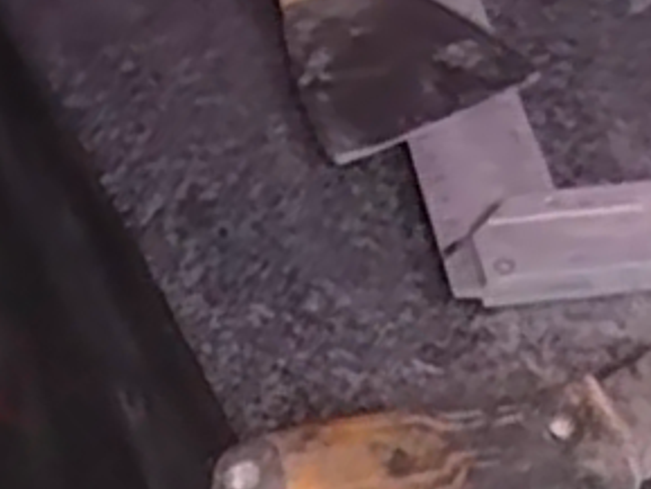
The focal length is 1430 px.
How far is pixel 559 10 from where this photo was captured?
20.34 inches

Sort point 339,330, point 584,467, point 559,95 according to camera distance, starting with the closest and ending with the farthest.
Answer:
1. point 584,467
2. point 339,330
3. point 559,95

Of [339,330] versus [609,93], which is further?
[609,93]

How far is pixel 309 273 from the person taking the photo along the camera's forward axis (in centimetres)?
41.9

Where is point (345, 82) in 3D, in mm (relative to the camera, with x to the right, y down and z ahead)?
(7, -53, 473)

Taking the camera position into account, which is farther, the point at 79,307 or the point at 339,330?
the point at 79,307

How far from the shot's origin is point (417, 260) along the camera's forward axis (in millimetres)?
422

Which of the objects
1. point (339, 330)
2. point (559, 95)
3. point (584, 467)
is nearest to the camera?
point (584, 467)

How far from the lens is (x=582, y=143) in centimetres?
46.3

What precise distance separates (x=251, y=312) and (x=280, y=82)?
103mm

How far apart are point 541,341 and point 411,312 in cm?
3.8

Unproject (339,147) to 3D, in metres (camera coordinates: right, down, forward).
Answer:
(0.004, -0.030, 0.453)

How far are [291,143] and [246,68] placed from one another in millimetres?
42

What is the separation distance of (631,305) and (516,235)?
3.8 centimetres

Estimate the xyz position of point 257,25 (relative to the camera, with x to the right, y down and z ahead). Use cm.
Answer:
(-2.4, -7.6, 50.1)

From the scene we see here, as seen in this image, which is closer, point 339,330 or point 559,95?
point 339,330

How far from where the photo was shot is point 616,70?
1.614ft

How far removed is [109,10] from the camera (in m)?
0.510

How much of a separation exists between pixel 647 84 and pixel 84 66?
0.627 ft

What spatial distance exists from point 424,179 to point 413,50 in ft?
0.191

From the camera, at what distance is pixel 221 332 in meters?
0.402

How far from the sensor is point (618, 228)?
0.416 m

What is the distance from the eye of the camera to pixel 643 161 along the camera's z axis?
1.494 ft
